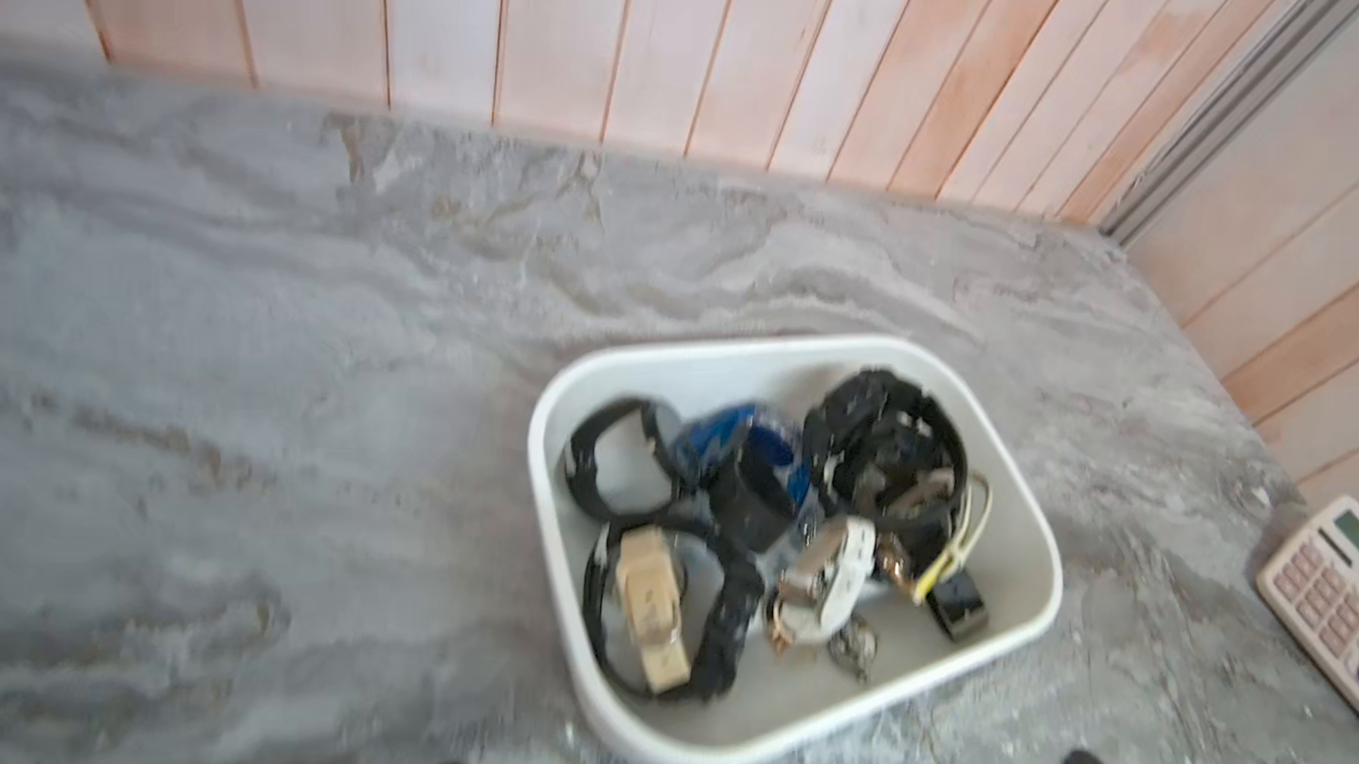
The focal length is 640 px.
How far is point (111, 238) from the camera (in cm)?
28.1
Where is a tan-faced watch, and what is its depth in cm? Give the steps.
Pixel: (650, 609)
Endpoints: (632, 531), (674, 684)
Apparent span = √((674 − 632)² + (684 − 531)²) = 159 px
Physical span ≈ 5.6 cm
Depth = focal length × physical span ÷ apparent span = 640 × 5.6 ÷ 159 = 22.5 cm
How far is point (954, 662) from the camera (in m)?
0.257
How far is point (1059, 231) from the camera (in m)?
0.668
